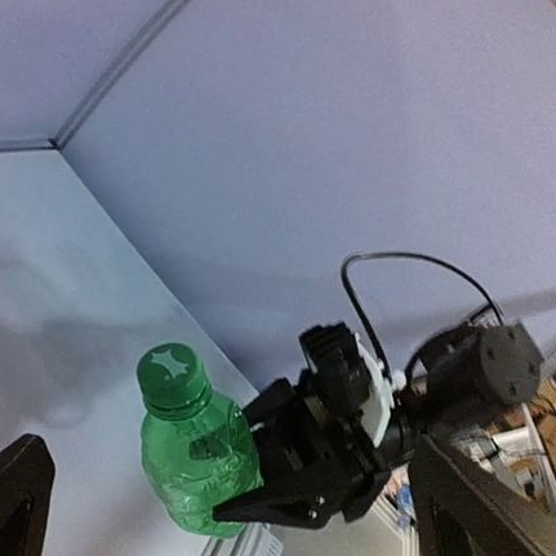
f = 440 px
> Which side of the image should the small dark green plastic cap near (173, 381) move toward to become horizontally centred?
right
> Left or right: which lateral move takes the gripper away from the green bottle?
right
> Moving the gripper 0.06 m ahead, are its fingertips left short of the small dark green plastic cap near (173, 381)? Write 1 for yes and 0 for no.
1
